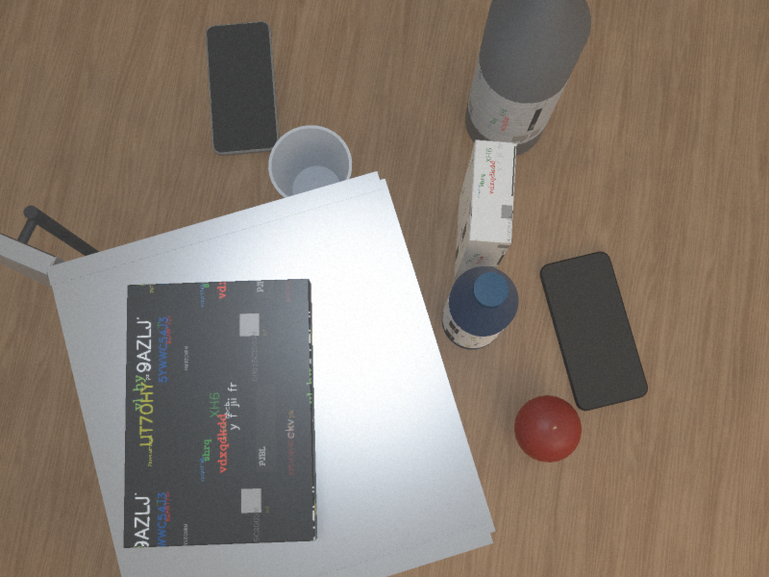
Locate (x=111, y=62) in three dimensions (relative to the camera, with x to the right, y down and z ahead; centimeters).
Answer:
(-30.6, -25.2, 101.3)

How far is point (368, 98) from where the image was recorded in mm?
1004

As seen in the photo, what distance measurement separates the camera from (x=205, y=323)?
54.5cm

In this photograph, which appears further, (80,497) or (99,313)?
(80,497)

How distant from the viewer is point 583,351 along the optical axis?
94.5cm

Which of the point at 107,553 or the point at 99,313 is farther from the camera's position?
the point at 107,553

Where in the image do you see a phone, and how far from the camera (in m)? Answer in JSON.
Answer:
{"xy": [241, 88], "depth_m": 0.998}

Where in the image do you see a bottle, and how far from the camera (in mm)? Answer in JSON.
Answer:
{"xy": [479, 307], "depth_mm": 800}

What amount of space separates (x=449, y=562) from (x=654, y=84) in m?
0.563

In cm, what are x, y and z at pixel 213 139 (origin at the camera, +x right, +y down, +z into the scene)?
(-18.6, -16.2, 98.8)

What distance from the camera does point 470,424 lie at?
940 mm

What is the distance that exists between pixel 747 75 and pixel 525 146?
27.0 centimetres

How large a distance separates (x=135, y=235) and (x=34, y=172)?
5.28 inches

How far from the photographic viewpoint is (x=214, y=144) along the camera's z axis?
3.237 feet

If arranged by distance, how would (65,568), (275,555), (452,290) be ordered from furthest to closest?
(65,568) > (452,290) > (275,555)

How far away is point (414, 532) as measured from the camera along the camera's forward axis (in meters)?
0.543

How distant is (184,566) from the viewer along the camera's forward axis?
0.539m

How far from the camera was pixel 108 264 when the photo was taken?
1.876ft

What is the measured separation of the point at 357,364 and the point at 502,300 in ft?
0.820
